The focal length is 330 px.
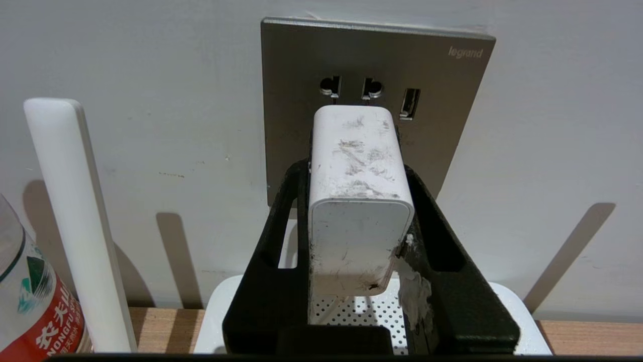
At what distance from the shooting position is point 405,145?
14.5 cm

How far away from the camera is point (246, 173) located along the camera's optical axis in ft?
0.535

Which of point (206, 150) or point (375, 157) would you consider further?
point (206, 150)

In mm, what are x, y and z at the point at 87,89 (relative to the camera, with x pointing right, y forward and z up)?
(-100, 136, 41)

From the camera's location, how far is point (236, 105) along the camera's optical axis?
14.1cm

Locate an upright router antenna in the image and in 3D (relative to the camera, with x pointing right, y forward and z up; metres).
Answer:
(76, 227), at (-0.077, 0.100, -0.013)

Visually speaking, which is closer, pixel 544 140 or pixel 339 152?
pixel 339 152

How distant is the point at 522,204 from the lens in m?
0.176

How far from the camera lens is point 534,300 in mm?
228

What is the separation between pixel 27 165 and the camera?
159mm

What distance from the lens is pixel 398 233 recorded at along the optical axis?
0.098 metres

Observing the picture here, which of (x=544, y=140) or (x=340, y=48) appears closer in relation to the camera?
(x=340, y=48)

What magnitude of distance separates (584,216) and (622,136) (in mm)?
52

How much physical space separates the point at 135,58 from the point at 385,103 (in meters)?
0.102

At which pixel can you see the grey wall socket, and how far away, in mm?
[291, 101], 131 mm

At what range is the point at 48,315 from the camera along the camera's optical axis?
4.91 inches

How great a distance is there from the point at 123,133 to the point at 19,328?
0.084m

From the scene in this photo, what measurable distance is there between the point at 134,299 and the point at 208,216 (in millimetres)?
106

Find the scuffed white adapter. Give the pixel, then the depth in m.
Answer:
(356, 201), 0.088 m

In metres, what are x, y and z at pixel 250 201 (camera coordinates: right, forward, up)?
(-0.039, 0.174, -0.008)
